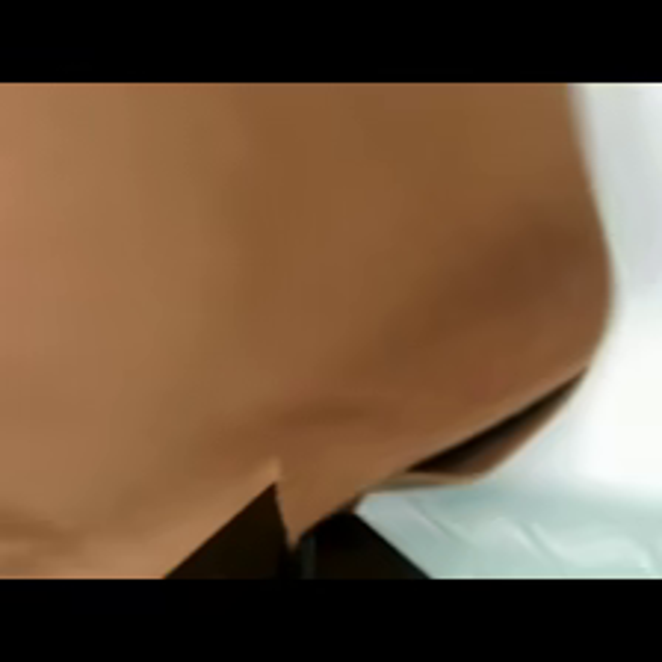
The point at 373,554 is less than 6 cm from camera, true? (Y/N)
N.

